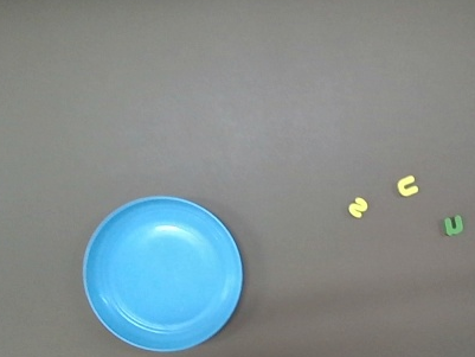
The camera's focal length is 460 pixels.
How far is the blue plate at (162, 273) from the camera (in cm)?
58.1
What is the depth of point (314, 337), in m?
0.62
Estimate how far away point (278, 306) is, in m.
0.62
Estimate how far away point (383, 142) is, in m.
0.61
